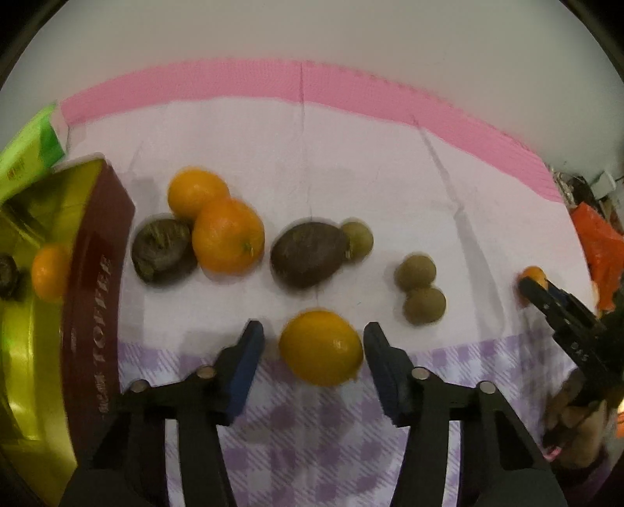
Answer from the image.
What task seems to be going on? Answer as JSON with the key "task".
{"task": "picking up fruit from a table, possibly to sort it into a box"}
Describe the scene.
Several orange citrus fruits, dark avocado-like fruits and small greenish-brown round fruits lie on a cloth with a pink border and a purple checked area. A dark gripper reaches in from the bottom around one orange fruit, and another gripper is at the right holding an orange item. On the left is an open dark red box with a shiny golden inside, holding some fruit.
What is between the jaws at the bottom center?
An orange citrus fruit
Has pixel (114,215) got more than 2.9 inches of space between it and the camera?
yes
Guess how far pixel (484,256) is from the lens. I need it in inches.
approx. 6.9 inches
